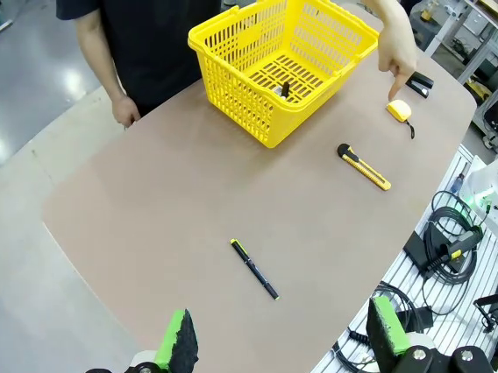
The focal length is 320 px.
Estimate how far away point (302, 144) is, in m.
0.674
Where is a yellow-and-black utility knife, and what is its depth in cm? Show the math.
Position in the image: (345, 151)
Opposite edges: (339, 146), (387, 189)
Apparent size = √((387 - 339)² + (189 - 146)²) = 64 px
Physical size ≈ 14.1 cm
Depth = focal length × physical size / apparent size = 320 × 14.1 / 64 = 70.5 cm
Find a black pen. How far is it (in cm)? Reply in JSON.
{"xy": [236, 244], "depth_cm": 56.2}
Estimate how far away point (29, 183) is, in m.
1.412
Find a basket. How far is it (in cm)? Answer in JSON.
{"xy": [308, 44], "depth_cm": 71.1}
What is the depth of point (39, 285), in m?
1.237
